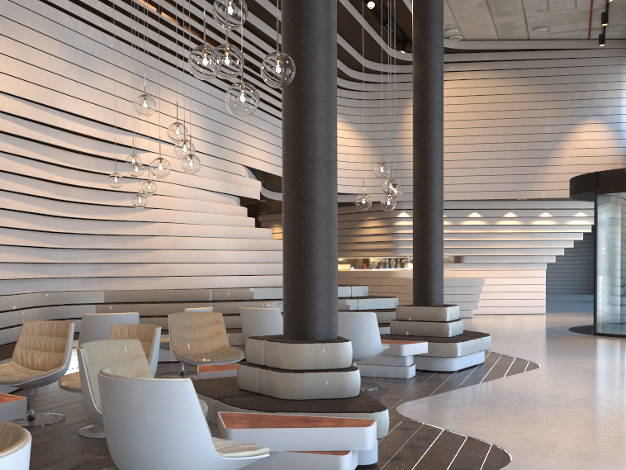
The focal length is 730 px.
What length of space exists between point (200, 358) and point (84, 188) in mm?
3295

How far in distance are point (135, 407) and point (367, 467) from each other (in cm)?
194

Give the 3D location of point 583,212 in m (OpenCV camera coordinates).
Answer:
(6.41, -0.51, 17.70)

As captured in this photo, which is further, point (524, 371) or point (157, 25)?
point (157, 25)

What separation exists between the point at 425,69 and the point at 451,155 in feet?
26.4

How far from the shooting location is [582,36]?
53.8 feet

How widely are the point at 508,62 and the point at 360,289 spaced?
8.28 meters

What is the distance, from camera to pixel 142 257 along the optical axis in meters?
9.49

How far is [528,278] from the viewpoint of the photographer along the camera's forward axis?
59.5 feet

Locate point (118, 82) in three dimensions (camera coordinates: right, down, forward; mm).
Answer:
(-2340, -1830, 8801)

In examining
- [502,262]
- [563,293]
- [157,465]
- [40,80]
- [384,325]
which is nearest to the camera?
[157,465]

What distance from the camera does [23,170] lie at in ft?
24.4

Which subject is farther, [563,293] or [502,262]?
[563,293]

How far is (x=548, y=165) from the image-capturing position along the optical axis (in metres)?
16.6

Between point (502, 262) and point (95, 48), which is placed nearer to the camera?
point (95, 48)

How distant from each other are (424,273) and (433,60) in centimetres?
258

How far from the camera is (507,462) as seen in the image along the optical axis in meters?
4.42

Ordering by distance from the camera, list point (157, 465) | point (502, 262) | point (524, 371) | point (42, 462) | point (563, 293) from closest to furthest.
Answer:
point (157, 465) → point (42, 462) → point (524, 371) → point (502, 262) → point (563, 293)

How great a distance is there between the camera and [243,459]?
9.74ft

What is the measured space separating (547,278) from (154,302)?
2624cm

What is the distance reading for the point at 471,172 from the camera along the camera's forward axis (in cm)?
1683

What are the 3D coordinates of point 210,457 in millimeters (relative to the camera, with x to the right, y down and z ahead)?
(-413, 894, 2860)

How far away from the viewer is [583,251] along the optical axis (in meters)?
32.2
